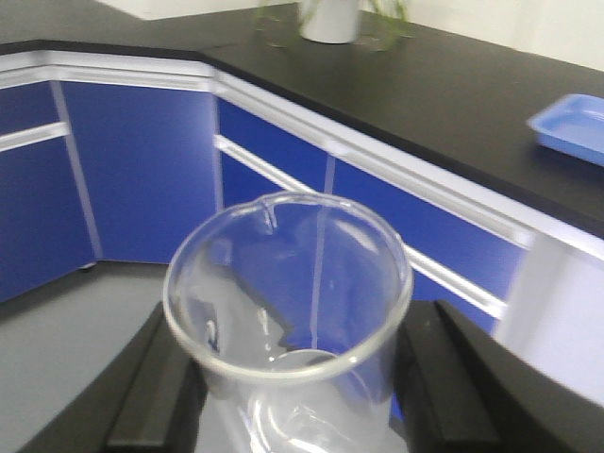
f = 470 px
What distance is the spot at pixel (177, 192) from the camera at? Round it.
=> Roughly 1.32 metres.
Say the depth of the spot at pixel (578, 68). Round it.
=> 1.15 metres, roughly.
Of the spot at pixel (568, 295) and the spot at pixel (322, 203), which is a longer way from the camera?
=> The spot at pixel (568, 295) lies farther out.
